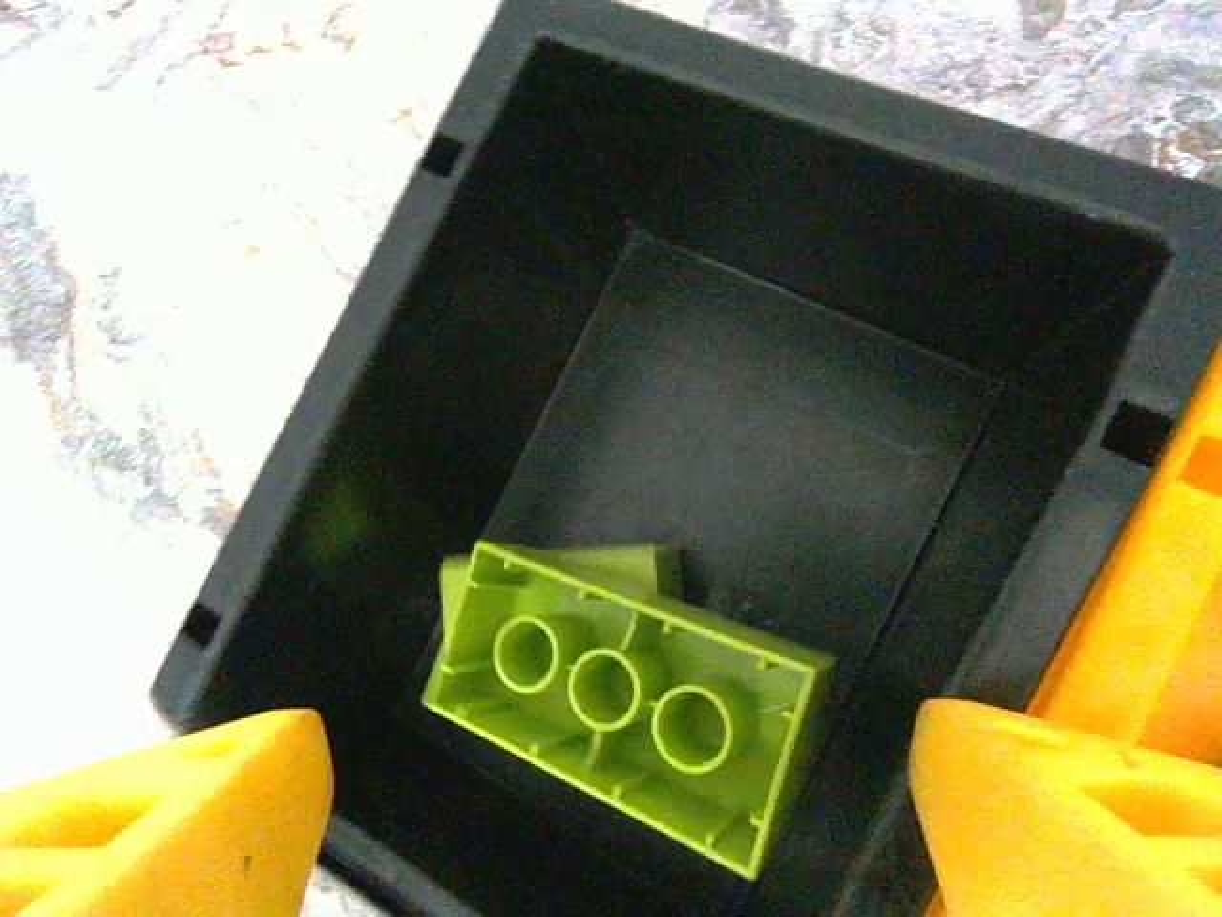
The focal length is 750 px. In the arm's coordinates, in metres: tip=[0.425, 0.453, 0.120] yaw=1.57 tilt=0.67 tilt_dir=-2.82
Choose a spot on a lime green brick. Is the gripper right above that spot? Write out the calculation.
Lime green brick: at (631, 717)
Where the gripper would land: (682, 694)
Error right in the picture ≈ -0.010 m
Error up in the picture ≈ -0.004 m
Picture right, in the arm's axes = (cos(yaw), sin(yaw)) = (cos(1.57), sin(1.57)) = (0.001, 1.000)
Picture up, in the arm's axes = (-sin(yaw), cos(yaw)) = (-1.000, 0.001)
Move = error right × picture right + error up × picture up = -0.010 × (0.001, 1.000) + (-0.004) × (-1.000, 0.001) = (0.004, -0.010) m
Goal = tip + move = (0.425, 0.453) + (0.004, -0.010) = (0.429, 0.443) m
Distance to move = √(0.004² + (-0.010)²) = 0.011 m
Lined up (within 0.02 m)? 0.011 < 0.02, so yes
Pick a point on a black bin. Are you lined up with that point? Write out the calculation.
Black bin: at (382, 346)
Where the gripper would land: (682, 694)
Error right in the picture ≈ -0.043 m
Error up in the picture ≈ 0.061 m
Picture right, in the arm's axes = (cos(yaw), sin(yaw)) = (cos(1.57), sin(1.57)) = (0.001, 1.000)
Picture up, in the arm's axes = (-sin(yaw), cos(yaw)) = (-1.000, 0.001)
Move = error right × picture right + error up × picture up = -0.043 × (0.001, 1.000) + 0.061 × (-1.000, 0.001) = (-0.061, -0.043) m
Goal = tip + move = (0.425, 0.453) + (-0.061, -0.043) = (0.364, 0.410) m
Distance to move = √((-0.061)² + (-0.043)²) = 0.075 m
Lined up (within 0.02 m)? 0.075 ≥ 0.02, so no
